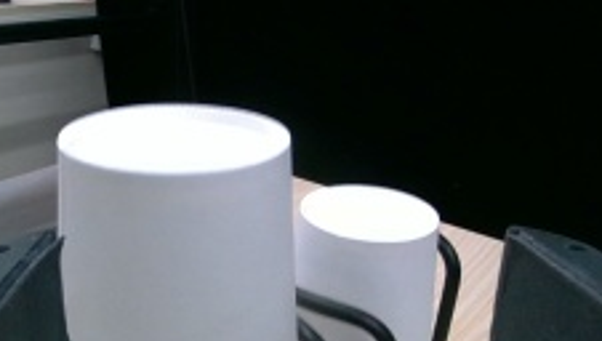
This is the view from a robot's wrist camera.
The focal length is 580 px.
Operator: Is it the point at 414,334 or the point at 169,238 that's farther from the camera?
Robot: the point at 414,334
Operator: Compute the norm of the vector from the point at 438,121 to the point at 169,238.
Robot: 0.997 m
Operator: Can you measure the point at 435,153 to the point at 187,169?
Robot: 1.010 m
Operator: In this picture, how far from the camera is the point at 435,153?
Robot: 1.087 m
